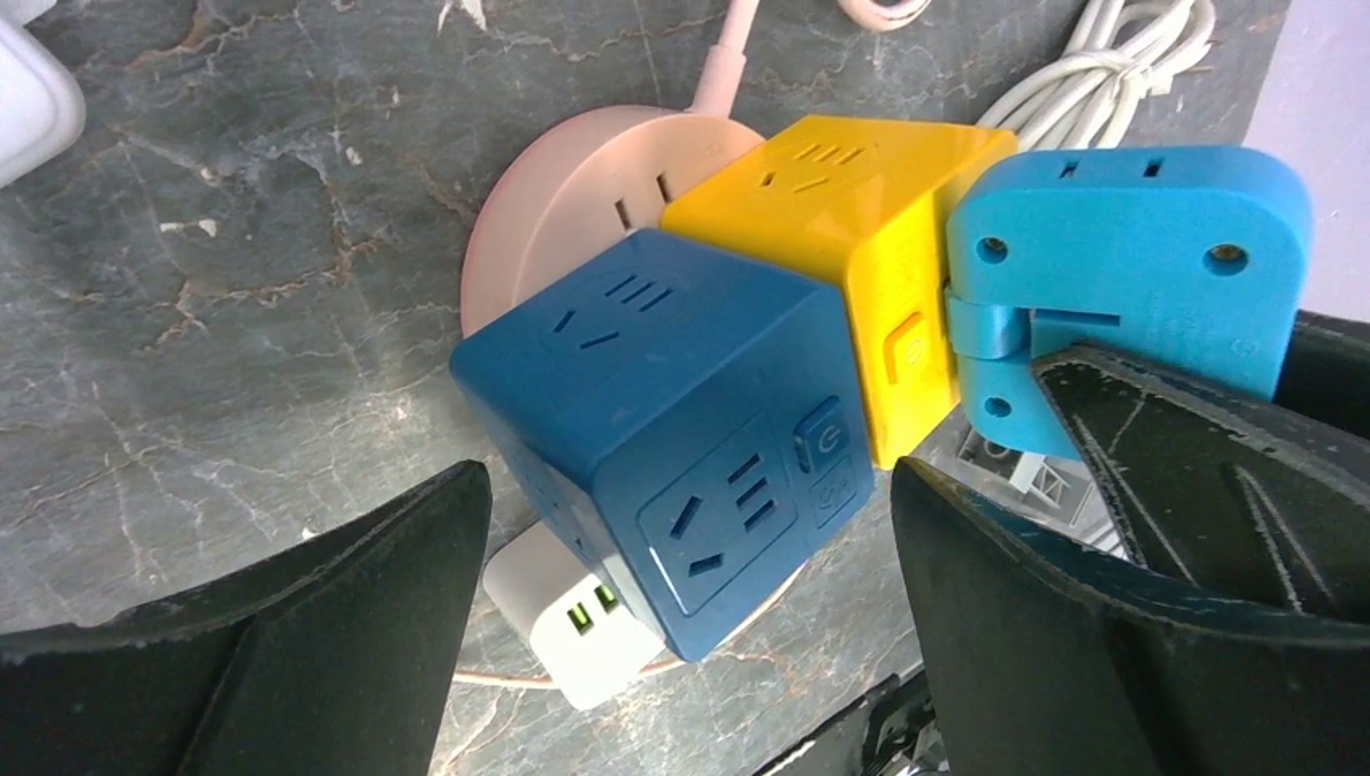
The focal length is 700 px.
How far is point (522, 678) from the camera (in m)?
0.229
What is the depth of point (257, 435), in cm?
15.5
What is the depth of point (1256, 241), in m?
0.107
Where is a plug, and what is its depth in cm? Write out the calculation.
Pixel: (592, 645)
Opposite edges: (500, 550), (628, 685)
Apparent size = √((628 − 500)² + (685 − 550)²) = 186 px
True size ≈ 5.8 cm
Distance from the camera = focal length × true size ÷ apparent size = 700 × 5.8 ÷ 186 = 21.8 cm
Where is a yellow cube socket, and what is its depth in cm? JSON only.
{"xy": [829, 206], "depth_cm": 14.1}
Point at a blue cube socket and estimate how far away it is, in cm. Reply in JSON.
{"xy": [663, 388], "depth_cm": 11.4}
